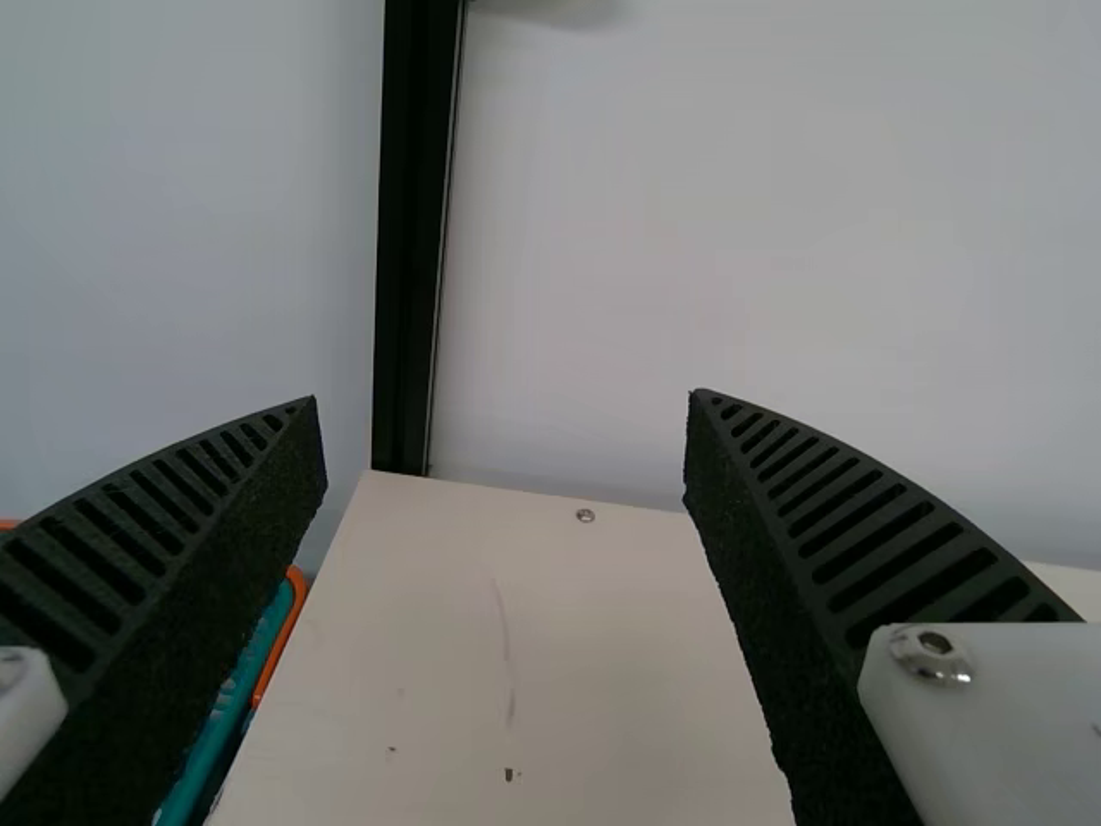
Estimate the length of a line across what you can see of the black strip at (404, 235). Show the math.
Real size ≈ 4.1 cm
Edges: (380, 234), (445, 237)
Apparent size = √((445 − 380)² + (237 − 234)²) = 65 px
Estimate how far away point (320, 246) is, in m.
0.472
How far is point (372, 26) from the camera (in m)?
0.405
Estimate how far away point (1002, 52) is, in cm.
41.3
